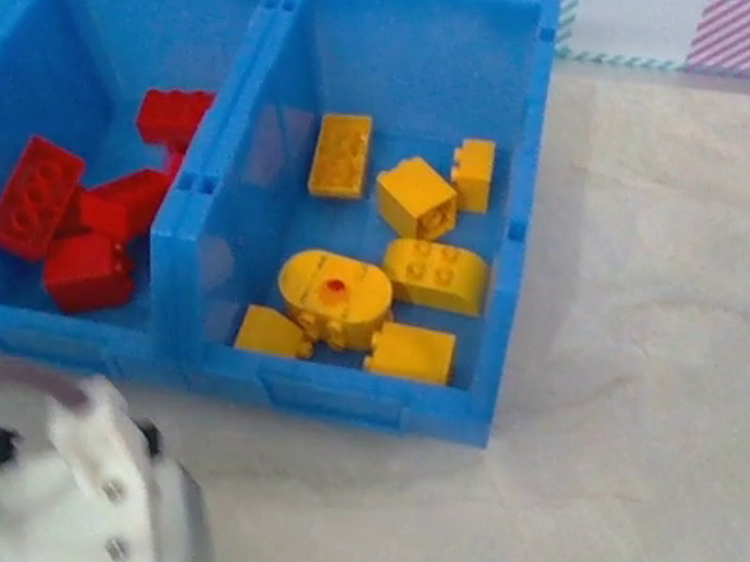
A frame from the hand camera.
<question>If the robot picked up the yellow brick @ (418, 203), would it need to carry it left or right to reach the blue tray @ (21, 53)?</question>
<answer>left</answer>
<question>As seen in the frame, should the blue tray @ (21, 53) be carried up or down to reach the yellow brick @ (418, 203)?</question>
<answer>down</answer>
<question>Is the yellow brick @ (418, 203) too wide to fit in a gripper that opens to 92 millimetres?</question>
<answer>no</answer>
